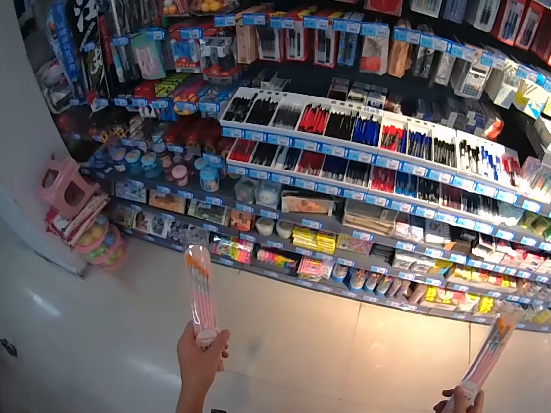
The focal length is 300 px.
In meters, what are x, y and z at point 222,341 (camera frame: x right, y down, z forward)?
(-0.099, 0.235, 0.489)

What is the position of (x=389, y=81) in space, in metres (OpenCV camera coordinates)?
(0.542, -0.620, 1.305)

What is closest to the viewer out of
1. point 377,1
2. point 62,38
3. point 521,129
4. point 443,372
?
point 377,1

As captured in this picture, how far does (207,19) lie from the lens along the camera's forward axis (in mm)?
1034

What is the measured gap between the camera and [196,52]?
1172 mm

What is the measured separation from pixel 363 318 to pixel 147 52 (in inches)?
76.67

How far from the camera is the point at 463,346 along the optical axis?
1641 millimetres

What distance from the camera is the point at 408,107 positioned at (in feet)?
4.103

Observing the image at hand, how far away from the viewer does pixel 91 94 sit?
157.4 centimetres

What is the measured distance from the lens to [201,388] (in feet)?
1.430

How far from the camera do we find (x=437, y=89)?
3.909 feet

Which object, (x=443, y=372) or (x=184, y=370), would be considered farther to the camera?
(x=443, y=372)

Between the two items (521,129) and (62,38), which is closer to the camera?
(521,129)

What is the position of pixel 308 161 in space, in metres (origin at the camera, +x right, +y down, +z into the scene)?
(0.140, -0.195, 1.276)

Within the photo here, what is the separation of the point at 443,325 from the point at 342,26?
1.835m

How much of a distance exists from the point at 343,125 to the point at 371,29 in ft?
1.316

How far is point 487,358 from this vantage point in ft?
1.360

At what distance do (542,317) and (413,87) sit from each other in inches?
73.60

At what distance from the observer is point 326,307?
1.869m

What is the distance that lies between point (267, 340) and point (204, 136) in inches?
49.60

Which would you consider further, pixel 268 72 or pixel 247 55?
pixel 268 72

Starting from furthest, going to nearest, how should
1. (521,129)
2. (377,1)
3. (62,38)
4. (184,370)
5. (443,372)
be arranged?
1. (443,372)
2. (62,38)
3. (521,129)
4. (377,1)
5. (184,370)

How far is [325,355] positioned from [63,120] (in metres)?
2.327
